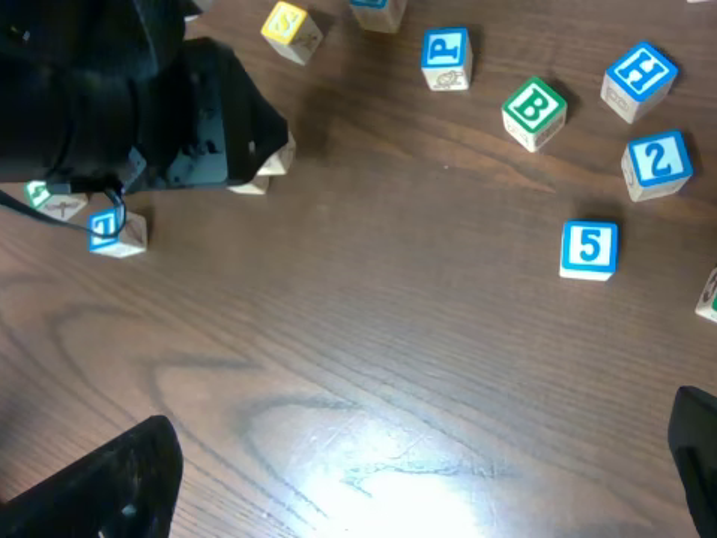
If the gripper moved sideways into the small cube at <589, 238>, which side of the gripper, right or left, would trail behind the contact, as the camera sees it?
Options: left | right
Answer: left
Would a small rightward shift of the gripper, as seen by the wrist camera, take it toward or away from the small cube at <589, 238>?
Options: away from | toward
Answer: toward
